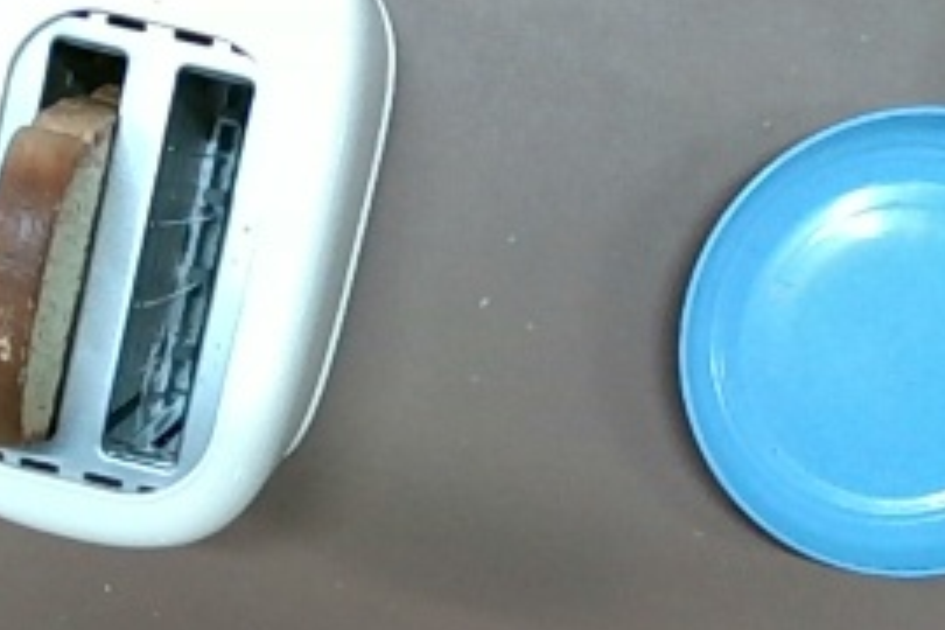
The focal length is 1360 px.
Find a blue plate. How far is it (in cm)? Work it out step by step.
Position in the image: (922, 309)
Endpoints: (918, 110), (918, 575)
Size in pixels = 575 − 110 = 465 px
Physical size ≈ 19.7 cm
Depth = focal length × physical size / size in pixels = 1360 × 19.7 / 465 = 57.6 cm
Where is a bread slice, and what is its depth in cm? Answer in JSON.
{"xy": [26, 292], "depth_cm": 38.1}
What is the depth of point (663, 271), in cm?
58.8
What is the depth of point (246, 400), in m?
0.441
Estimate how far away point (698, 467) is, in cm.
59.9
